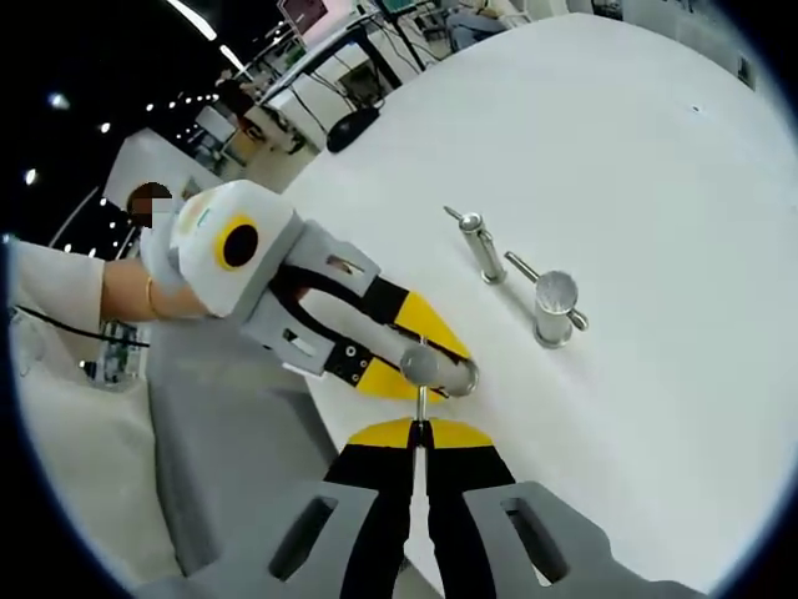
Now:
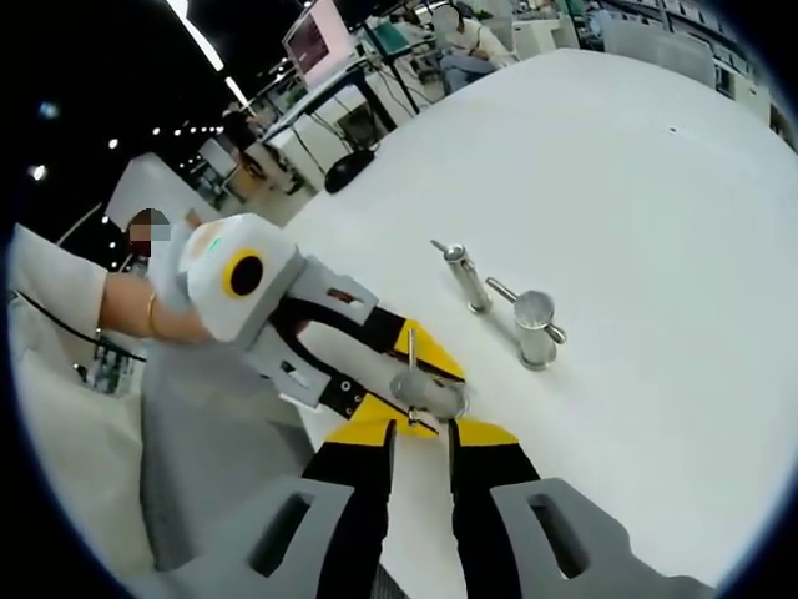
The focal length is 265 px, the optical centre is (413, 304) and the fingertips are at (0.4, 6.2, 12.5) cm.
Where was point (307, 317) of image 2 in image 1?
[307, 284]
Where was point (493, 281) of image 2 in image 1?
[512, 256]
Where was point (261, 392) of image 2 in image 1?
[265, 360]
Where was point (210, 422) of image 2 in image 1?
[217, 398]
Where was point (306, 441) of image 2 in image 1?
[313, 408]
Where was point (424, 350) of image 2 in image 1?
[428, 328]
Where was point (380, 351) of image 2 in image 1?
[383, 323]
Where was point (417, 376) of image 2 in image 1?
[427, 352]
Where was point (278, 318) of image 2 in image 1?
[277, 285]
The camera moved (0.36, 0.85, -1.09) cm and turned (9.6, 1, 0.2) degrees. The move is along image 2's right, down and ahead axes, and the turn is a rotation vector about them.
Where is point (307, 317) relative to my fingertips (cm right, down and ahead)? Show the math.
Match in image 1: (307, 284)
Lens distortion: too large to triangulate
Depth by eye ≈ 17.1 cm
Right of the camera ≈ -7.3 cm
Down from the camera ≈ 0.9 cm
From the fingertips = (right, down, depth) - fingertips = (-7.3, 0.9, 17.1) - (0.4, 6.2, 12.5) = (-7.7, -5.3, 4.6) cm
Between the fingers? no
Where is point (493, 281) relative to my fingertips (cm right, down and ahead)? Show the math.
Match in image 1: (512, 256)
Lens distortion: too large to triangulate
Depth by eye ≈ 13.1 cm
Right of the camera ≈ 4.1 cm
Down from the camera ≈ -1.2 cm
From the fingertips = (right, down, depth) - fingertips = (4.1, -1.2, 13.1) - (0.4, 6.2, 12.5) = (3.7, -7.4, 0.6) cm
Between the fingers? no
